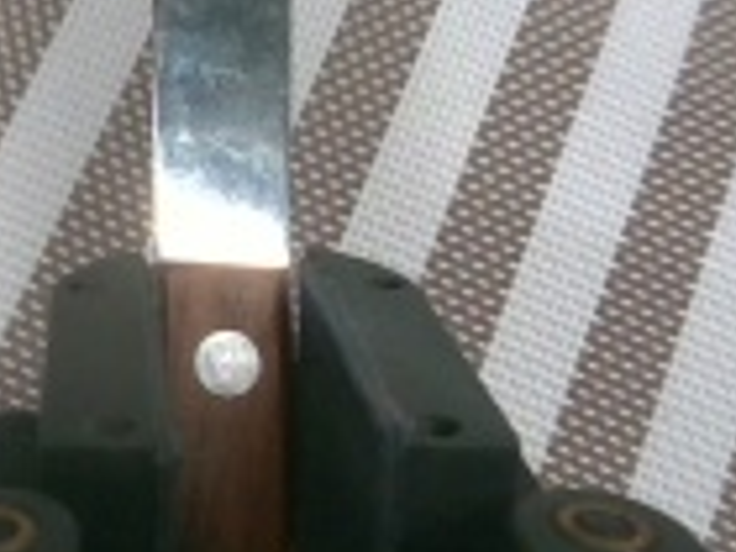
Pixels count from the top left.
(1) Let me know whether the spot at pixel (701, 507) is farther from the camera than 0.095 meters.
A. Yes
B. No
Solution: A. Yes
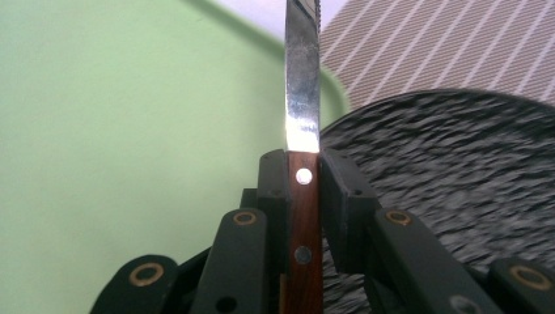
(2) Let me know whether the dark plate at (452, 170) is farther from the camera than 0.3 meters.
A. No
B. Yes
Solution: A. No
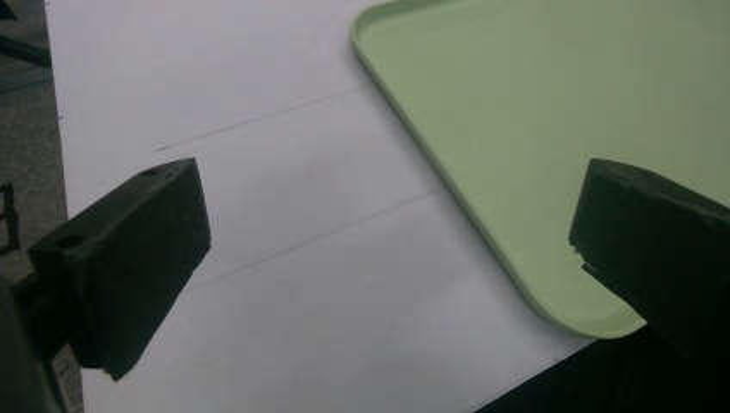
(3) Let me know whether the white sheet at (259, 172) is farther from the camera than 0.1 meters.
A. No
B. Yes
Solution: B. Yes
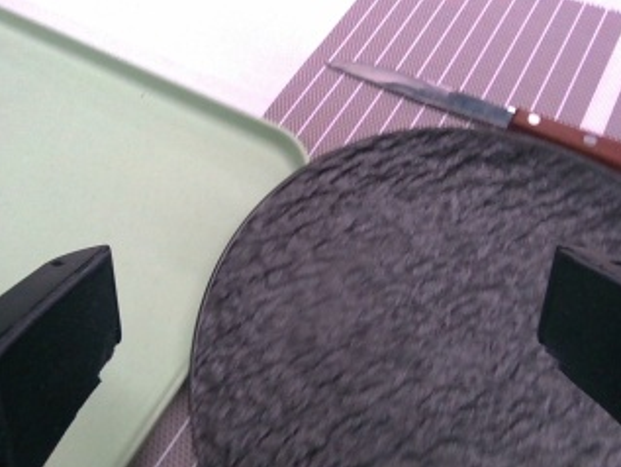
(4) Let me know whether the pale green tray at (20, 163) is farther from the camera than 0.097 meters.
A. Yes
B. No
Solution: A. Yes
